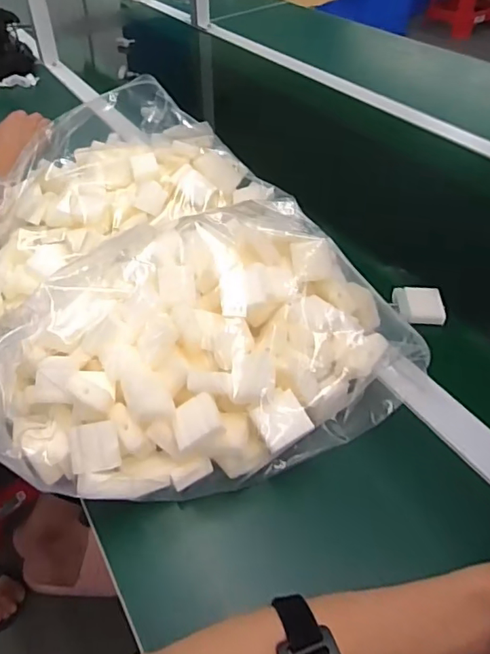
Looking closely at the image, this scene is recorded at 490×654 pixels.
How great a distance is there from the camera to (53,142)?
2.238 feet

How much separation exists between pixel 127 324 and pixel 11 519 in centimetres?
78.6

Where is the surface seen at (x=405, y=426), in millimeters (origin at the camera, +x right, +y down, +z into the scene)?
(142, 81, 528)

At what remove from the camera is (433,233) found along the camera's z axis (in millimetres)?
1373

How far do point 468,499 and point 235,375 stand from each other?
0.728 feet

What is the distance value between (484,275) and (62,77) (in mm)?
1066

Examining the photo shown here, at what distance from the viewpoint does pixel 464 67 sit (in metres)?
1.131

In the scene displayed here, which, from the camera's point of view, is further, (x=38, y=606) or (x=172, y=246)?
(x=38, y=606)

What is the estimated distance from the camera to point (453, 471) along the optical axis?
0.511 meters

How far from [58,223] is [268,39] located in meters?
1.185

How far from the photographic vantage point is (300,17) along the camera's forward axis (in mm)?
1431

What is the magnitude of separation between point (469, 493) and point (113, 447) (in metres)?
0.298

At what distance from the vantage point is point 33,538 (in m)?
1.077

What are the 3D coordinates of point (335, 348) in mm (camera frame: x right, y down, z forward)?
(79, 12, 505)

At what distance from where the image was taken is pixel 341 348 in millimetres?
504

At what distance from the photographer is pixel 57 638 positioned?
1.119 metres

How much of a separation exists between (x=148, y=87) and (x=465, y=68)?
0.782m

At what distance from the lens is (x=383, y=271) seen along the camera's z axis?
1.566 meters

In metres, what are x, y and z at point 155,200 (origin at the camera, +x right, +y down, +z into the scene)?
(-0.118, -0.170, 0.659)
